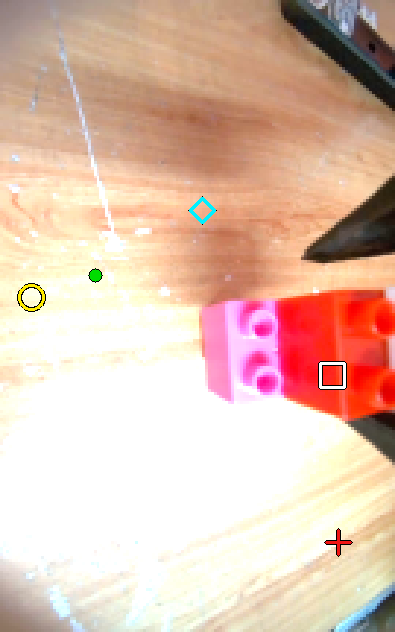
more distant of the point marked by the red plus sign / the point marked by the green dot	The point marked by the red plus sign.
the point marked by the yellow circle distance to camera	13 cm.
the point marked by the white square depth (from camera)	6 cm.
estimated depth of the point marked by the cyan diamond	17 cm.
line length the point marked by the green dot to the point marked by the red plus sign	30 cm.
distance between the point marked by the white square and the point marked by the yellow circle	15 cm.
